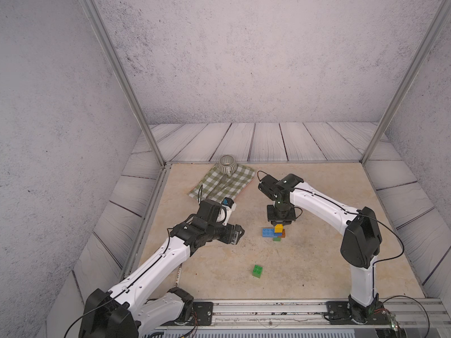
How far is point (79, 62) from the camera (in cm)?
68.0
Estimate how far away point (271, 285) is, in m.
0.81
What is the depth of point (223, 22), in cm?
76.3
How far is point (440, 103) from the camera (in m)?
0.76
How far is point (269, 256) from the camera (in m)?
0.88
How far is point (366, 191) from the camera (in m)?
1.10
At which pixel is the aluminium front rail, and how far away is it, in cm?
(240, 316), 75.1 cm
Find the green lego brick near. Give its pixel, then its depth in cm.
(257, 271), 81.2 cm
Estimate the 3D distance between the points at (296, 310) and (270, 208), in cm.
37.3
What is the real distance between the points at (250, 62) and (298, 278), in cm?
88.2
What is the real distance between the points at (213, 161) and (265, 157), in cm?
30.6
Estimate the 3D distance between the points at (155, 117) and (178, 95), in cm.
18.2
